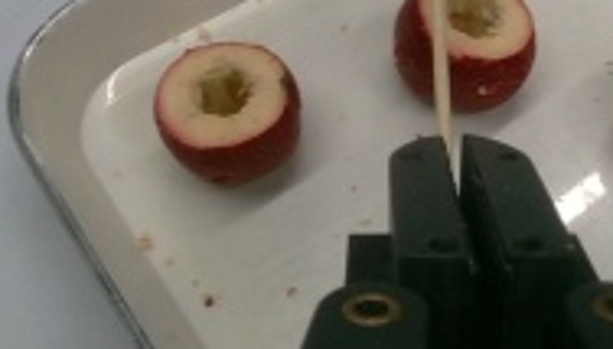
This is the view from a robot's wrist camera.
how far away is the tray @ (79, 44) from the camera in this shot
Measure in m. Somewhere near 0.162 m.
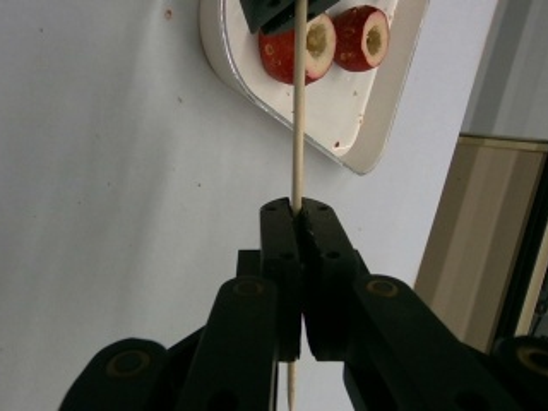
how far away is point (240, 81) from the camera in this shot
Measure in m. Somewhere near 0.122 m.
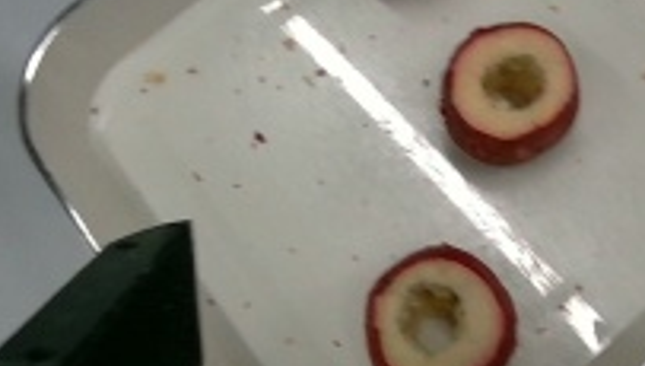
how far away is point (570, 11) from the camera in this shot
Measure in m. Somewhere near 0.166 m.
